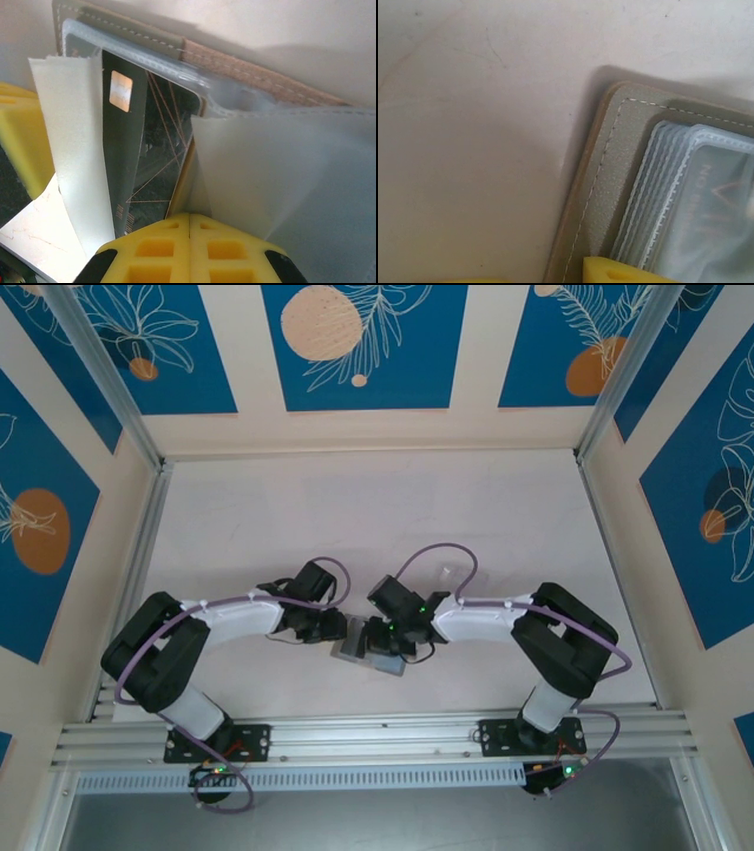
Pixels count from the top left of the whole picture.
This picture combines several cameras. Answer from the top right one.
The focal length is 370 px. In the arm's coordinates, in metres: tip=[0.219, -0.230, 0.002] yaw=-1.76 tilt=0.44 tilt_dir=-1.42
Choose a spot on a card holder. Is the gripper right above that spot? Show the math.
Card holder: at (606, 156)
Going straight down, the gripper lands at: (537, 274)
Offset right in the picture ≈ 0.014 m
Offset up in the picture ≈ 0.032 m
Picture right, in the arm's axes = (cos(yaw), sin(yaw)) = (cos(-1.76), sin(-1.76)) = (-0.188, -0.982)
Picture up, in the arm's axes = (-sin(yaw), cos(yaw)) = (0.982, -0.188)
Move = offset right · picture right + offset up · picture up = 0.014 · (-0.188, -0.982) + 0.032 · (0.982, -0.188) = (0.029, -0.020) m
Target = tip + move = (0.219, -0.230) + (0.029, -0.020) = (0.248, -0.250) m
Length of the move = √(0.029² + (-0.020)²) = 0.035 m
Lined up (within 0.02 m)? 0.035 ≥ 0.02, so no
